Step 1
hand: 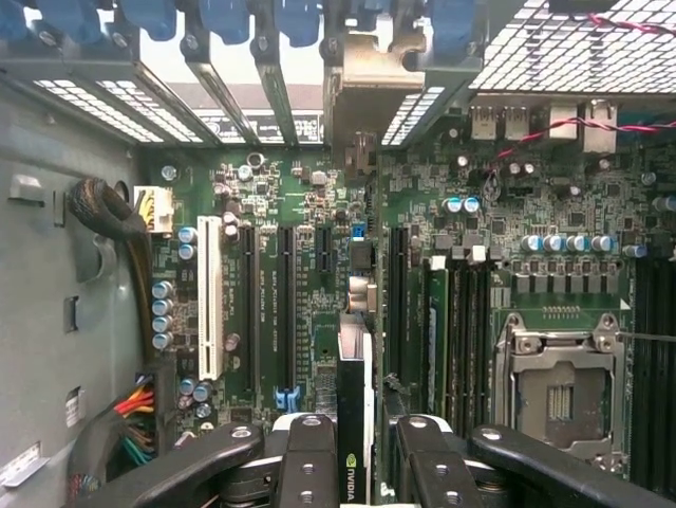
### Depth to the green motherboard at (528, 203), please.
23.4 cm.

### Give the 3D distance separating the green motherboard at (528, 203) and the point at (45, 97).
23.0 cm.

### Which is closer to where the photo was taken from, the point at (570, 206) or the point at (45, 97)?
The point at (45, 97).

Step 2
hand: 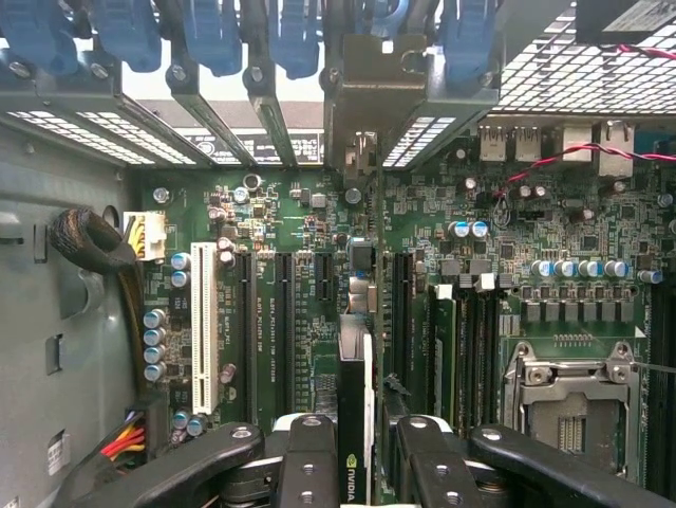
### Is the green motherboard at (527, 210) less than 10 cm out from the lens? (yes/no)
No.

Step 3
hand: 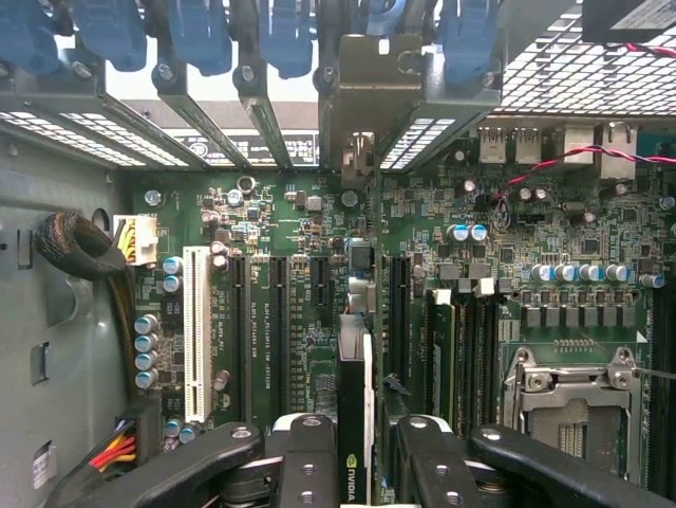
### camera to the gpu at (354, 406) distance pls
12.5 cm.

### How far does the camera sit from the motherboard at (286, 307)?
21.3 cm.

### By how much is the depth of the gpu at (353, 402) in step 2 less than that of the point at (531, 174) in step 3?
7.5 cm.

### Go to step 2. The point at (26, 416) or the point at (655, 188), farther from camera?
The point at (655, 188).

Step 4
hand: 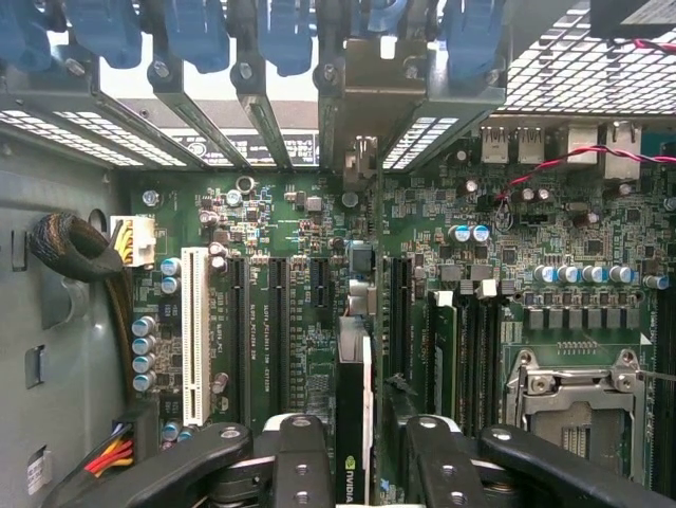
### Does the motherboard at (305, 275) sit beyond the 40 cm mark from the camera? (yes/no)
No.

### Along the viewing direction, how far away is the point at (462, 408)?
21.5 cm.

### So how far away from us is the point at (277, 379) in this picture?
21.2 cm.

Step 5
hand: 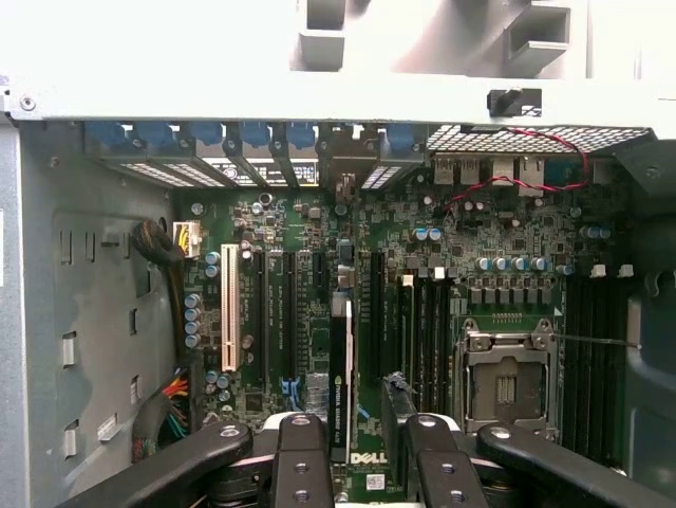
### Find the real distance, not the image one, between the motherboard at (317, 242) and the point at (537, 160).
15.5 cm.

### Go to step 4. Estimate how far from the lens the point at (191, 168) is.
20.1 cm.

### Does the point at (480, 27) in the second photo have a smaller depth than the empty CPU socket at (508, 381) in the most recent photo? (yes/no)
Yes.

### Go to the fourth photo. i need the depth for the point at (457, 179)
21.3 cm.

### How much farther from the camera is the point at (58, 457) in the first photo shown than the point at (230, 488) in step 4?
6.9 cm.

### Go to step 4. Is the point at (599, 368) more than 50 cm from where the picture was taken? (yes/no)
No.

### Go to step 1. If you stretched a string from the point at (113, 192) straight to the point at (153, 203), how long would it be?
2.1 cm.

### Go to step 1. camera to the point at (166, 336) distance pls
22.2 cm.

